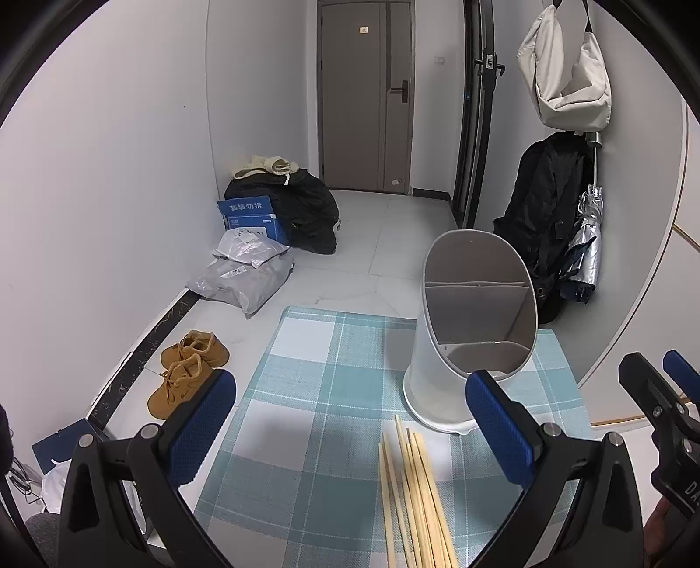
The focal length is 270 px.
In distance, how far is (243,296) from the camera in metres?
0.96

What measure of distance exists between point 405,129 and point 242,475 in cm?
251.5

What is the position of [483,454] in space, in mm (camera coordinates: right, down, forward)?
(140, 163, 222)

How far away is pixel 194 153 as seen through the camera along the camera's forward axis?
0.90 m

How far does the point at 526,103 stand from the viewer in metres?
0.58

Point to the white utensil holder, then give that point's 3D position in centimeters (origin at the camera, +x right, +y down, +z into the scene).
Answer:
(473, 332), at (11.8, 3.3, 23.9)

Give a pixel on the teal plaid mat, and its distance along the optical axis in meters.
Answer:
(315, 385), 0.302 meters

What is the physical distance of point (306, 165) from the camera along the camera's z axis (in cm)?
225.0

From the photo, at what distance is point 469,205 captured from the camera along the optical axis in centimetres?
92.4

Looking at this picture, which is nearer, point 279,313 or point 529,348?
point 529,348

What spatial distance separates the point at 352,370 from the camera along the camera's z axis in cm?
32.1

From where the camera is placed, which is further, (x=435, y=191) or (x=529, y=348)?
(x=435, y=191)

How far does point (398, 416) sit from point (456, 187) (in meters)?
2.19

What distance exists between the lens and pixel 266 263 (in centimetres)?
111.2

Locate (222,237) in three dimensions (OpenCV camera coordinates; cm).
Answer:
(-61.1, -29.6, 117.8)

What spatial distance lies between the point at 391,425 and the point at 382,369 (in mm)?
77

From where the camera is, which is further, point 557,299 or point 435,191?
point 435,191

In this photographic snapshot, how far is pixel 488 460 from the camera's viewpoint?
0.709 ft

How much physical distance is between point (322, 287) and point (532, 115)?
3.545 ft
